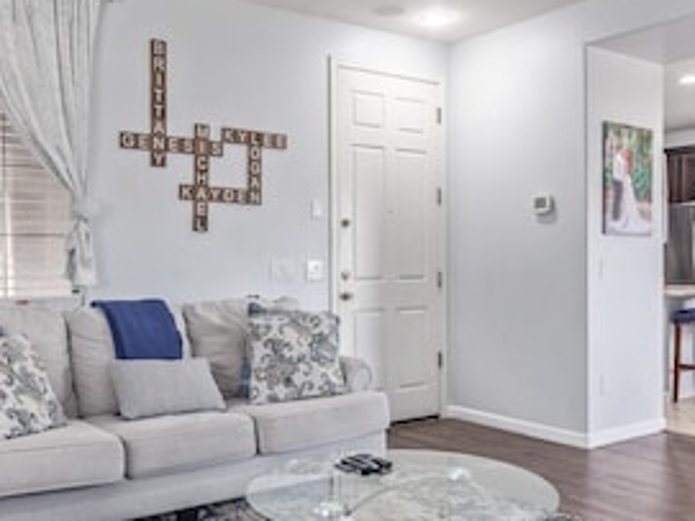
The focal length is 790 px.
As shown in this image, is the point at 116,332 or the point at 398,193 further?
the point at 398,193

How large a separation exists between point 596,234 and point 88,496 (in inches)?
126

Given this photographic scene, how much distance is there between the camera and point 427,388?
5.54 meters

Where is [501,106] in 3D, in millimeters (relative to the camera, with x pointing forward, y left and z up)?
(5254, -1012, 1021)

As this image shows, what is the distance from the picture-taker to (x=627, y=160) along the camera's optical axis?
196 inches

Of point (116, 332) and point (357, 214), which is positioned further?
point (357, 214)

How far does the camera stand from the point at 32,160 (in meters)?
3.94

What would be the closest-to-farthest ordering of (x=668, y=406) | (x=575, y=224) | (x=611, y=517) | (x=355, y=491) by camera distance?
(x=355, y=491) < (x=611, y=517) < (x=575, y=224) < (x=668, y=406)

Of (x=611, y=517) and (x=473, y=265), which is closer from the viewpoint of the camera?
(x=611, y=517)

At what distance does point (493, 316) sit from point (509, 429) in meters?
0.74

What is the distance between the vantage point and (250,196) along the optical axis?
184 inches

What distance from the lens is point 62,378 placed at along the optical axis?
3.54 m

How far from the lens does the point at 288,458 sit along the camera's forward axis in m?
3.60

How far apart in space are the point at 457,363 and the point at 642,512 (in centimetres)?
211

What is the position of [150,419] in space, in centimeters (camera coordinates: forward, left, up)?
(335, 84, -68)

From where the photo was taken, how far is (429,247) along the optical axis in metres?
5.53

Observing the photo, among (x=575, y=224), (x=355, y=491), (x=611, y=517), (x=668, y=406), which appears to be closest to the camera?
(x=355, y=491)

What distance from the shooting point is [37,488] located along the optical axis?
2893 mm

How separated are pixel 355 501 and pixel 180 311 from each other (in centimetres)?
193

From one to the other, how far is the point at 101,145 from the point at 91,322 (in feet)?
3.25

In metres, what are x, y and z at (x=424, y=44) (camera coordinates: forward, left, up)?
(5.52, -0.53, 1.51)

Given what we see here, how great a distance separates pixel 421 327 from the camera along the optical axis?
551 centimetres

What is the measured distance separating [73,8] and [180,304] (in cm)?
165
